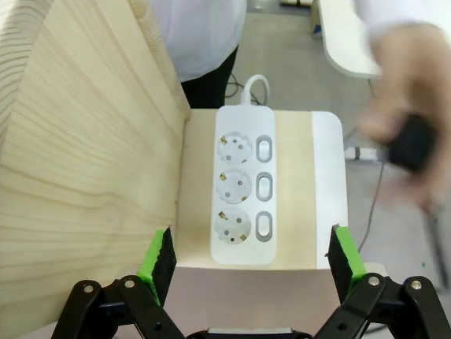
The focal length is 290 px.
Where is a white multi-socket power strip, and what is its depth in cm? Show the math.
Location: (242, 214)
Edges: (243, 105), (243, 264)
Size in pixels = 264 - 105 = 159 px
Physical size ≈ 17.4 cm
Distance = focal length * physical size / size in pixels = 290 * 17.4 / 159 = 31.7 cm
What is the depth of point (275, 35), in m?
1.502
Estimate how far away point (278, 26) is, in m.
1.521
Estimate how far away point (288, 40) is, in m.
1.492
